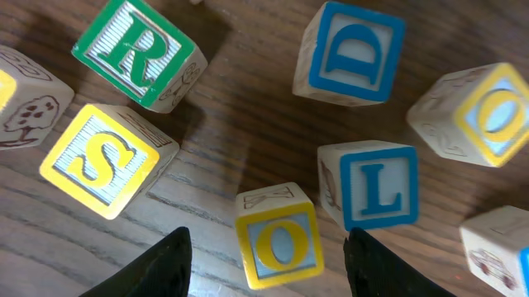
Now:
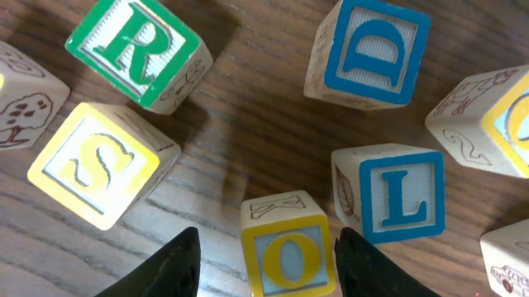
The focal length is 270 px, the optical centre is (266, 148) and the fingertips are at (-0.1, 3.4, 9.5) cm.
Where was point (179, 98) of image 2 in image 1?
[177, 98]
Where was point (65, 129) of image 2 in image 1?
[73, 129]
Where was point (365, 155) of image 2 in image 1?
[346, 150]
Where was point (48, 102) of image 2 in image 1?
[55, 104]
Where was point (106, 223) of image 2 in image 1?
[111, 215]
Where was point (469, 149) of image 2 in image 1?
[446, 142]
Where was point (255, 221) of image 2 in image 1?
[248, 210]
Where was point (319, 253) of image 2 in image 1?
[307, 238]
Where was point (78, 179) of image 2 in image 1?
[86, 173]
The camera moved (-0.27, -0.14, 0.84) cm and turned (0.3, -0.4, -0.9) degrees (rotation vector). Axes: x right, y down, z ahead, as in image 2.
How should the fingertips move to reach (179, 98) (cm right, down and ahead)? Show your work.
Same point in image 1: (177, 98)
Lens distortion: small
With the camera's turn undone = (177, 98) rotated by (-0.3, 0.4, 0.9) degrees = (180, 98)
Disparity in x = 180 - 179 = 1 px, too small to triangulate
Depth ≈ 10.3 cm
Right of the camera = (x - centre x) · depth / focal length = (179 - 266) · 10.3 / 270 = -3.3 cm
Down from the camera = (y - centre y) · depth / focal length = (98 - 148) · 10.3 / 270 = -1.9 cm
From the fingertips = (right, down, depth) - fingertips = (-3.3, -1.9, 10.3) - (-0.1, 3.4, 9.5) = (-3.2, -5.3, 0.8) cm
Between the fingers? no
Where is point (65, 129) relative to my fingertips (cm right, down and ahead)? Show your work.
Same point in image 1: (73, 129)
Lens distortion: small
With the camera's turn undone = (73, 129) rotated by (-0.3, 0.4, 0.9) degrees = (76, 128)
Disparity in x = 76 - 65 = 11 px
Pixels from centre = 76 - 266 = -190 px
Depth = (focal length · move right - pixels from centre · move ahead) / disparity = (270 · (-0.27) - (-190) · 0.84) / 11 = (-72.9 - (-159.6)) / 11 = 86.7 / 11 = 7.9 cm
Right of the camera = (x - centre x) · depth / focal length = (65 - 266) · 7.9 / 270 = -5.9 cm
Down from the camera = (y - centre y) · depth / focal length = (129 - 148) · 7.9 / 270 = -0.6 cm
From the fingertips = (right, down, depth) - fingertips = (-5.9, -0.6, 7.9) - (-0.1, 3.4, 9.5) = (-5.8, -4.0, -1.6) cm
Between the fingers? no
